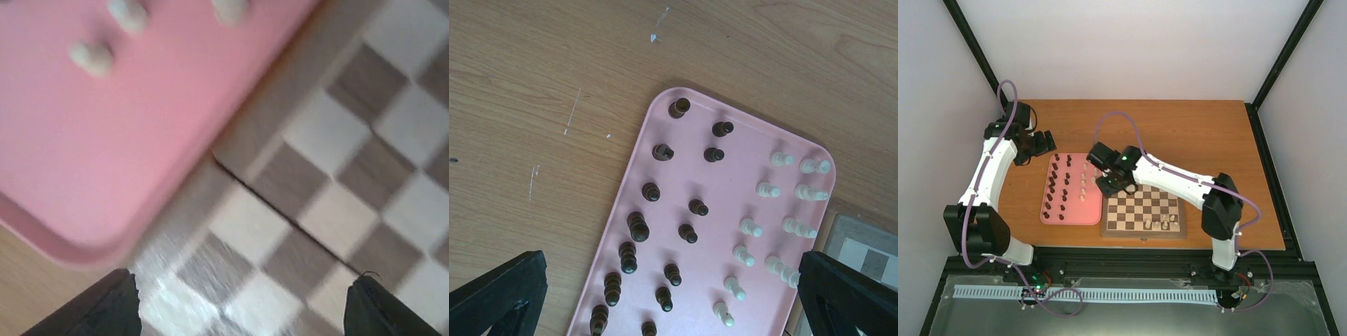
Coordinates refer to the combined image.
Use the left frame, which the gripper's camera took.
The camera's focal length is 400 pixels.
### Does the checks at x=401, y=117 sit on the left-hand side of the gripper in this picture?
no

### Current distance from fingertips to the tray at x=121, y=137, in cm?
14.5 cm

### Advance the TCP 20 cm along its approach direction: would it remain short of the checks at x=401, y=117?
no

